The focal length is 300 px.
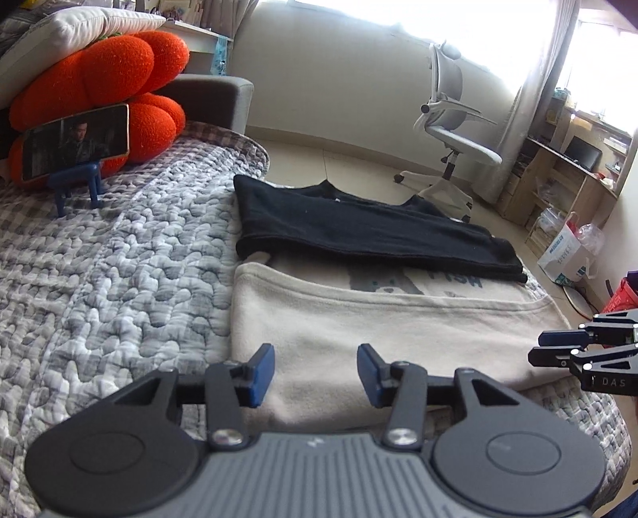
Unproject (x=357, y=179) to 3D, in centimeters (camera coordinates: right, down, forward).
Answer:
(25.9, -60.8, 171.6)

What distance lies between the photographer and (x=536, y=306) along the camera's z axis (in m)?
0.301

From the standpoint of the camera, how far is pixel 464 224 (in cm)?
43.0

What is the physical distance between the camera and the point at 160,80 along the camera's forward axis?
379mm

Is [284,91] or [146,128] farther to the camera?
[284,91]

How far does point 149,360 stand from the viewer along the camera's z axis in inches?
6.45

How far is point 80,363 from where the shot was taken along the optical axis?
0.484 ft

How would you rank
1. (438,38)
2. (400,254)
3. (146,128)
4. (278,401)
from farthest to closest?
(438,38)
(146,128)
(400,254)
(278,401)

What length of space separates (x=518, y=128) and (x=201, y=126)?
7.313 ft

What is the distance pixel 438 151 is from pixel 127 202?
2323 millimetres

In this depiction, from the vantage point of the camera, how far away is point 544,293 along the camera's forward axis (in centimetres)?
36.4

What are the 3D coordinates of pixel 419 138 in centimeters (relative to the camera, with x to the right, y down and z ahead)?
(80.6, -109.0, 199.8)

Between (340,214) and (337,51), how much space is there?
1941 mm

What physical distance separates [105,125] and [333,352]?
381 millimetres

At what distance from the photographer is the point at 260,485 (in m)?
0.046

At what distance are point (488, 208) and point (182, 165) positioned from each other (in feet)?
7.666

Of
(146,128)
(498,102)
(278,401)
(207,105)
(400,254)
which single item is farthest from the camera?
(498,102)

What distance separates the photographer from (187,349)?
177 millimetres

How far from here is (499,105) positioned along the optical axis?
5.596 feet

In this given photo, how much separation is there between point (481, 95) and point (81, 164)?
2453mm

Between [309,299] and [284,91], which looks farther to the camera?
[284,91]

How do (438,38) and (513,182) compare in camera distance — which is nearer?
(438,38)

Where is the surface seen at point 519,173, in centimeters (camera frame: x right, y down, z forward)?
(159.7, -83.3, 181.1)
